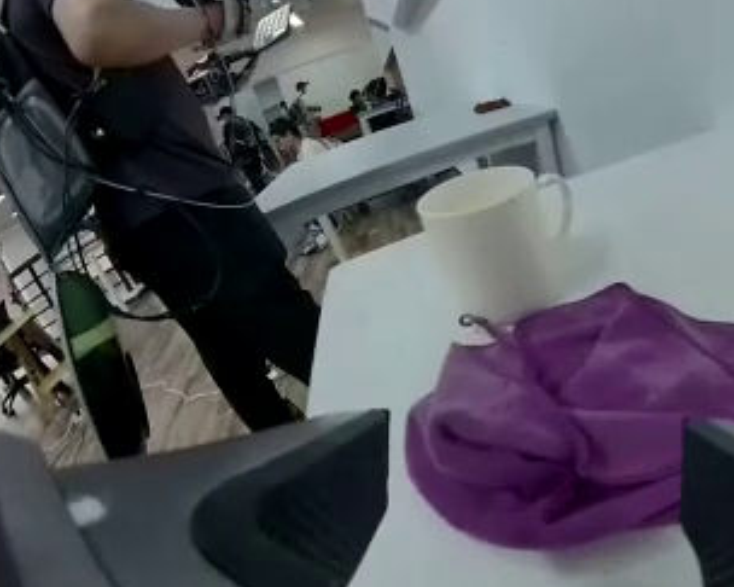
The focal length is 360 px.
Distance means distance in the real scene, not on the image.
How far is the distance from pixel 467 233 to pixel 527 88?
1033mm

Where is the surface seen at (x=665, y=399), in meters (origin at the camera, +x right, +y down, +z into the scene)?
(0.132, 0.057, 0.129)

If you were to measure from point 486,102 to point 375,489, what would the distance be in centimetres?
144.5

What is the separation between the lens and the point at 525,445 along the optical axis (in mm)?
140

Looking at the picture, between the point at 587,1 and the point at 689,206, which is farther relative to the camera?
the point at 587,1

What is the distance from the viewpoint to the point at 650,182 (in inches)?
12.21

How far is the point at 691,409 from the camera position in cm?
11.9

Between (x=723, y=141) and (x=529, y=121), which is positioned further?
(x=529, y=121)

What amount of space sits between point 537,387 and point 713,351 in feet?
0.35

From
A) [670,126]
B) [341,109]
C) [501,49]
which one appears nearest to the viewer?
[670,126]

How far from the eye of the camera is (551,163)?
934 millimetres

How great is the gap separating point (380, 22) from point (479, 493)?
3.68m

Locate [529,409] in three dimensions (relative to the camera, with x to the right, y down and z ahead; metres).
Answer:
(0.070, 0.056, 0.154)

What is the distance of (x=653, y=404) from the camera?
0.434ft

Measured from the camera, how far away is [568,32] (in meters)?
0.61

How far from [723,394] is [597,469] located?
7.4 cm

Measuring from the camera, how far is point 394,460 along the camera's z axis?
21.1 cm

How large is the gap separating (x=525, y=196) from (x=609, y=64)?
1.996ft

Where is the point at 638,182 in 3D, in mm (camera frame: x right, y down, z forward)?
(302, -127, 322)

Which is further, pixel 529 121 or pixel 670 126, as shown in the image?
pixel 529 121

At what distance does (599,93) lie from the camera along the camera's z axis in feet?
1.91

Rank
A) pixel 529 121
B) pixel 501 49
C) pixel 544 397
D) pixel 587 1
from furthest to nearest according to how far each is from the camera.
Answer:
pixel 501 49 → pixel 529 121 → pixel 587 1 → pixel 544 397

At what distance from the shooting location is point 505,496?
0.14 m
